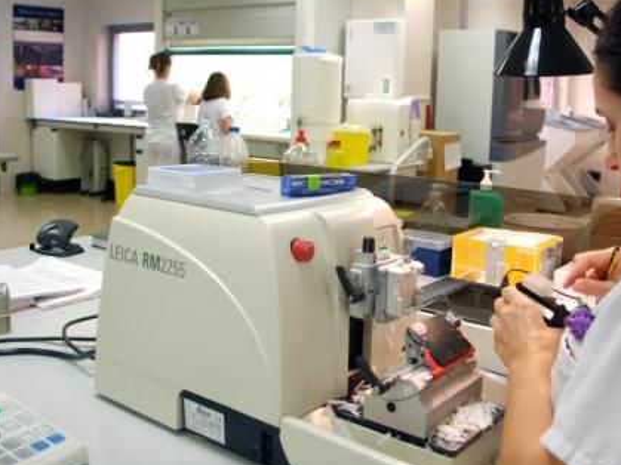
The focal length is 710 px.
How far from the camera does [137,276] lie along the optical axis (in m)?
1.19

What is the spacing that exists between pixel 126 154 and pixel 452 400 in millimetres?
7047

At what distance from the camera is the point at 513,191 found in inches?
81.2

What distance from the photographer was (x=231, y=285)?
3.44 ft

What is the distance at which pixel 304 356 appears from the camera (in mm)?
1046

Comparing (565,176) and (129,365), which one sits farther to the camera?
(565,176)

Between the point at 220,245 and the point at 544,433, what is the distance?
53cm

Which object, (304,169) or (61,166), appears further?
(61,166)

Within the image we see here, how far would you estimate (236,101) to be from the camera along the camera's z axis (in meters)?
6.19

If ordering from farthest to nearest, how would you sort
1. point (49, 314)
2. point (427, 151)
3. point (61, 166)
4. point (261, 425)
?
1. point (61, 166)
2. point (427, 151)
3. point (49, 314)
4. point (261, 425)

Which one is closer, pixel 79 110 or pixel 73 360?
pixel 73 360

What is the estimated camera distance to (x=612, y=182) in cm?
736

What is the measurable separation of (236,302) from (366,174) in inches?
48.3

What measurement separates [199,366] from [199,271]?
15 centimetres

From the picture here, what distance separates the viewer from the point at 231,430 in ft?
3.59

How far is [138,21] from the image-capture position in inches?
302

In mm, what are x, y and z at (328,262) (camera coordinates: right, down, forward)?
(27, 47, 1102)

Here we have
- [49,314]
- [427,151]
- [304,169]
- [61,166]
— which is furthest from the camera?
[61,166]

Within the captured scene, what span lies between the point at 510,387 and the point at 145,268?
606 millimetres

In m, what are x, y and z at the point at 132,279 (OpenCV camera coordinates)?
(-0.30, 0.08, 1.20)

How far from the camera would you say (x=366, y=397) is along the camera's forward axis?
1002 mm

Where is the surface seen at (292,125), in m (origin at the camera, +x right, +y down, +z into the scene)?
(-0.12, -0.73, 4.79)

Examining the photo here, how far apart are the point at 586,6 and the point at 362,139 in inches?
111
